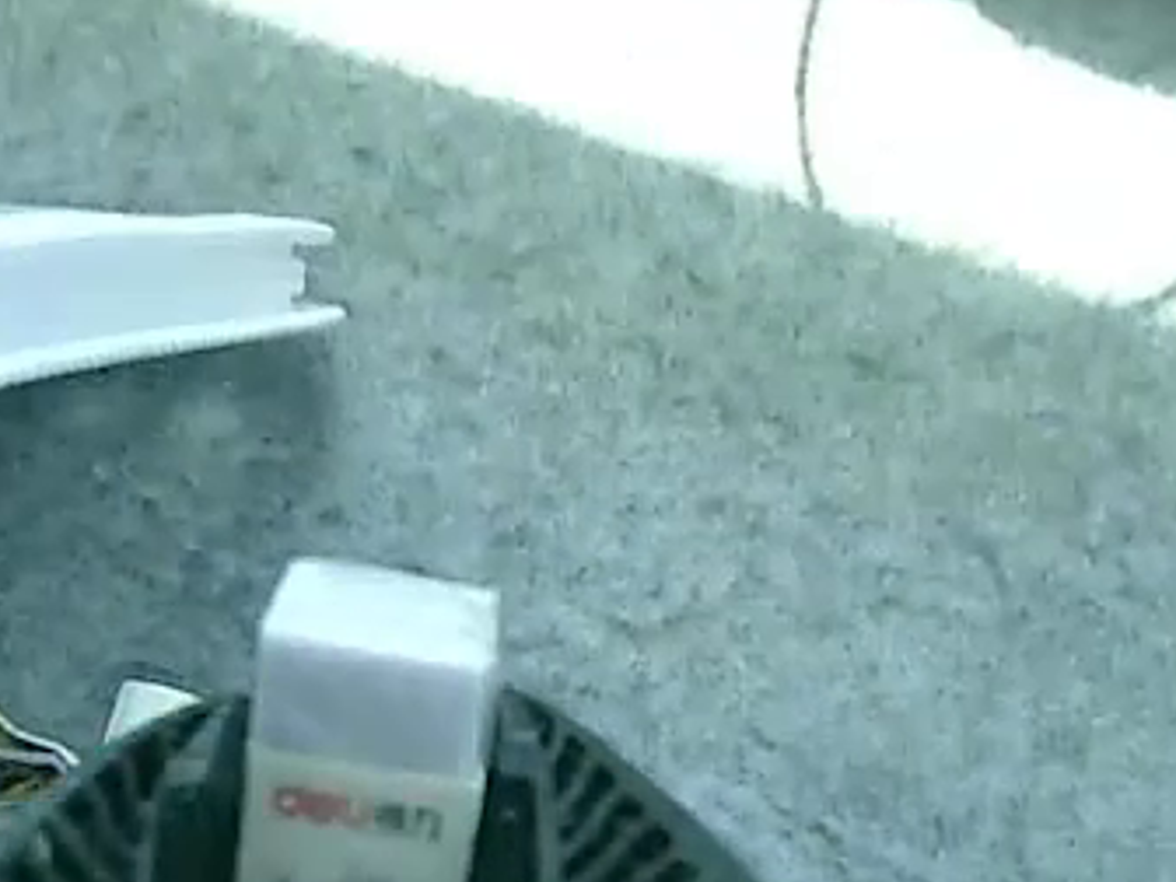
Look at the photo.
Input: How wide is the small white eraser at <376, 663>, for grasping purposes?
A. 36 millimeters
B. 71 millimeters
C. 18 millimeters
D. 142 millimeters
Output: C. 18 millimeters
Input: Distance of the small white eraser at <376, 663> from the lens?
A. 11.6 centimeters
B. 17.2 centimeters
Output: A. 11.6 centimeters
